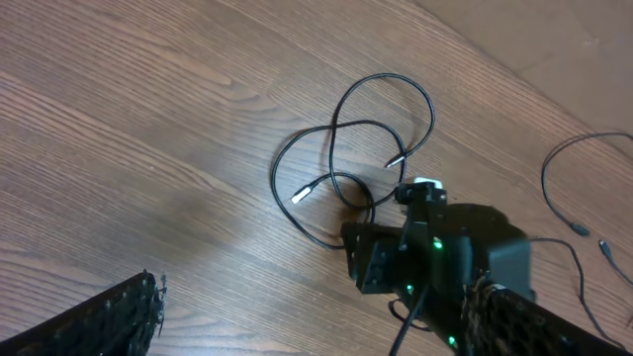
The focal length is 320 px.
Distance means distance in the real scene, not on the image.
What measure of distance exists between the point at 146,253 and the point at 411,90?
1.408ft

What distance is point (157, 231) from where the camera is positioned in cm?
38.9

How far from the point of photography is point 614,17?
0.39 meters

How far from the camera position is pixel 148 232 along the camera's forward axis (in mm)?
386

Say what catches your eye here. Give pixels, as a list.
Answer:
- looped cable (385,76)

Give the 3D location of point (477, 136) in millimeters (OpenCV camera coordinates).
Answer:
(259, -68, 520)

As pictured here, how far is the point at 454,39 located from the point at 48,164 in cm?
58.6

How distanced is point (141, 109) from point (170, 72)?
0.188 feet

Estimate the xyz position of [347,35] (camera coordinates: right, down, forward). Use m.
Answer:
(0.043, -0.208, 0.465)

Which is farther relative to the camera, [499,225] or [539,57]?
[539,57]

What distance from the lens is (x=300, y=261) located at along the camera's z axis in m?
0.43

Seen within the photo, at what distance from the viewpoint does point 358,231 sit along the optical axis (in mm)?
381

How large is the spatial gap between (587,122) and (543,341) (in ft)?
2.28

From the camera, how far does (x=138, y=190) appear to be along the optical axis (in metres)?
0.38

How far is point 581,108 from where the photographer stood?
55.5 centimetres

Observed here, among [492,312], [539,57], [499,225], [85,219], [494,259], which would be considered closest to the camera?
[492,312]

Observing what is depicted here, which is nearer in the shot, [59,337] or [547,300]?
[59,337]

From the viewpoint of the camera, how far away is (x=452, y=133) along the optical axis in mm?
507
